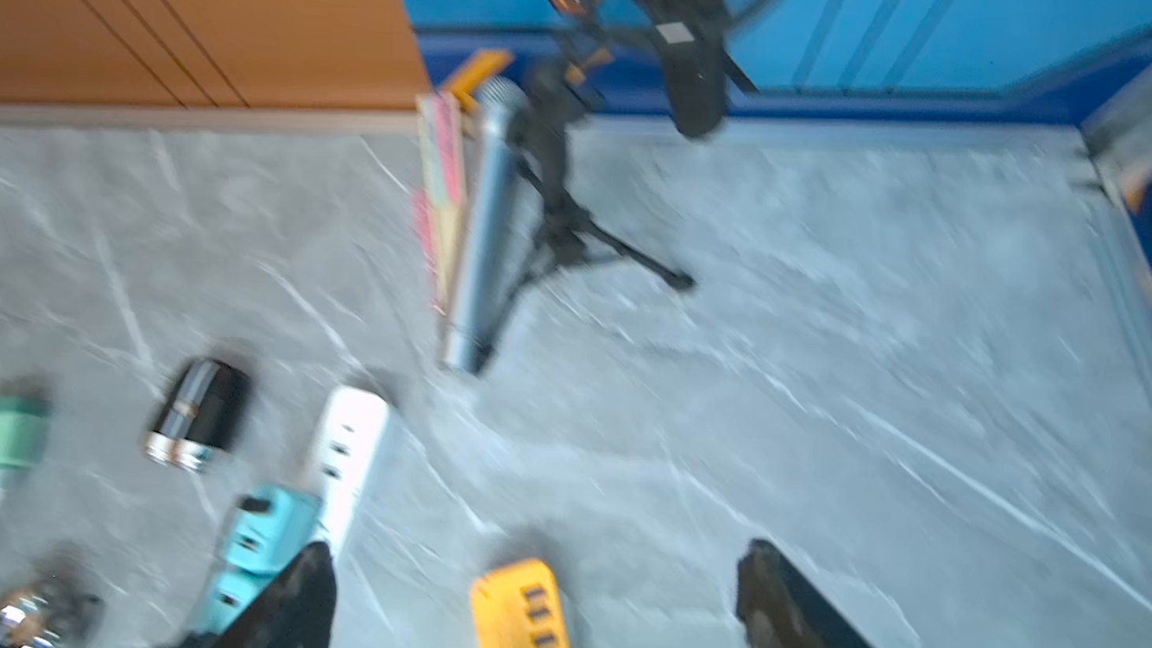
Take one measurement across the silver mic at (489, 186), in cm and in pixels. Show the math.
True size ≈ 23.1 cm
Edge pixels: (464, 371), (505, 78)
Apparent size = √((505 − 464)² + (371 − 78)²) = 296 px
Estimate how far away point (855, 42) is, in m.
0.41
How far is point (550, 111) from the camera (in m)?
0.25
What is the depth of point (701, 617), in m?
0.32
